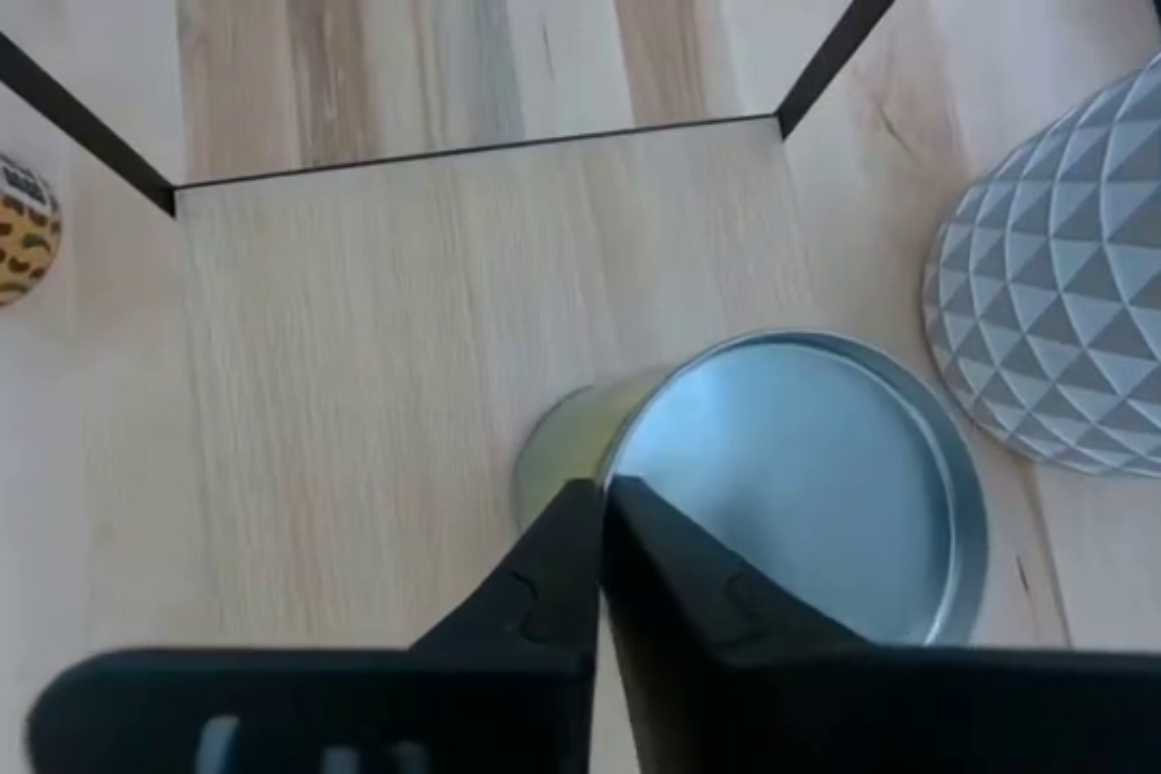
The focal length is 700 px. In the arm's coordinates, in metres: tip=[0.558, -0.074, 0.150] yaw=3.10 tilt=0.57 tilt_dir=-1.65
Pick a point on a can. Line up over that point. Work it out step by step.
Can: pixel (809, 484)
Going straight down, the gripper lands at: (557, 530)
Gap right in the picture ≈ 0.038 m
Gap up in the picture ≈ 0.006 m
Picture right, in the arm's axes = (cos(yaw), sin(yaw)) = (cos(3.10), sin(3.10)) = (-0.999, 0.042)
Picture up, in the arm's axes = (-sin(yaw), cos(yaw)) = (-0.042, -0.999)
Move = gap right × picture right + gap up × picture up = 0.038 × (-0.999, 0.042) + 0.006 × (-0.042, -0.999) = (-0.038, -0.004) m
New position = tip + move = (0.558, -0.074) + (-0.038, -0.004) = (0.520, -0.078) m
Length of the move = √((-0.038)² + (-0.004)²) = 0.038 m
Lined up before the move (within 0.02 m)? 0.038 ≥ 0.02, so no
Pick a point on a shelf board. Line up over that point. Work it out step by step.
Shelf board: pixel (334, 368)
Going straight down, the gripper lands at: (557, 530)
Gap right in the picture ≈ -0.071 m
Gap up in the picture ≈ 0.048 m
Picture right, in the arm's axes = (cos(yaw), sin(yaw)) = (cos(3.10), sin(3.10)) = (-0.999, 0.042)
Picture up, in the arm's axes = (-sin(yaw), cos(yaw)) = (-0.042, -0.999)
Move = gap right × picture right + gap up × picture up = -0.071 × (-0.999, 0.042) + 0.048 × (-0.042, -0.999) = (0.069, -0.051) m
New position = tip + move = (0.558, -0.074) + (0.069, -0.051) = (0.627, -0.125) m
Length of the move = √(0.069² + (-0.051)²) = 0.086 m
Lined up before the move (within 0.02 m)? 0.086 ≥ 0.02, so no
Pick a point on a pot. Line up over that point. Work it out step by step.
Pot: pixel (1099, 302)
Going straight down, the gripper lands at: (557, 530)
Gap right in the picture ≈ 0.144 m
Gap up in the picture ≈ 0.059 m
Picture right, in the arm's axes = (cos(yaw), sin(yaw)) = (cos(3.10), sin(3.10)) = (-0.999, 0.042)
Picture up, in the arm's axes = (-sin(yaw), cos(yaw)) = (-0.042, -0.999)
Move = gap right × picture right + gap up × picture up = 0.144 × (-0.999, 0.042) + 0.059 × (-0.042, -0.999) = (-0.146, -0.053) m
New position = tip + move = (0.558, -0.074) + (-0.146, -0.053) = (0.412, -0.127) m
Length of the move = √((-0.146)² + (-0.053)²) = 0.155 m
Lined up before the move (within 0.02 m)? 0.155 ≥ 0.02, so no
